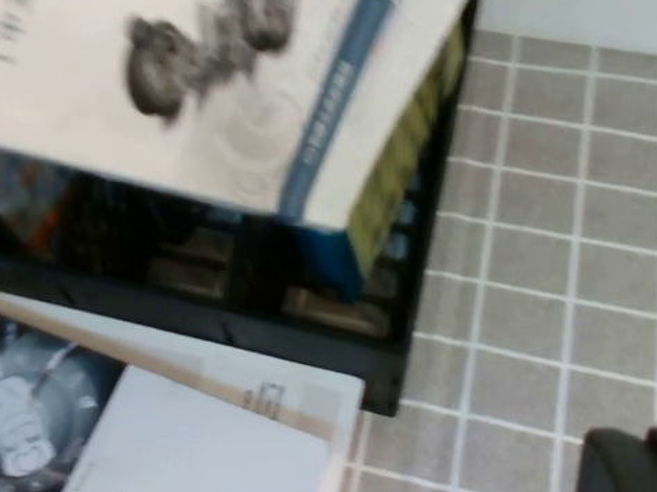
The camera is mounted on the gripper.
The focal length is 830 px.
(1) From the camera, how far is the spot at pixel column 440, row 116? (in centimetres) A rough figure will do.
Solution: Depth: 51 cm.
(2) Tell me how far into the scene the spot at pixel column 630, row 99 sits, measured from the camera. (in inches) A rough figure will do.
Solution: Depth: 21 in.
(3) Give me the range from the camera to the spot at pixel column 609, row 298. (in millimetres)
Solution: 469 mm or so.
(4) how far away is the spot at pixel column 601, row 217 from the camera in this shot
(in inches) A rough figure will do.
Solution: 19 in, roughly.
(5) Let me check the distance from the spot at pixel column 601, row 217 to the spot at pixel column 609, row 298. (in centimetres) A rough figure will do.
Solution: It comes to 5 cm.
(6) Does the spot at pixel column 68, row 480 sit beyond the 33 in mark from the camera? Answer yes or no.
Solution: no
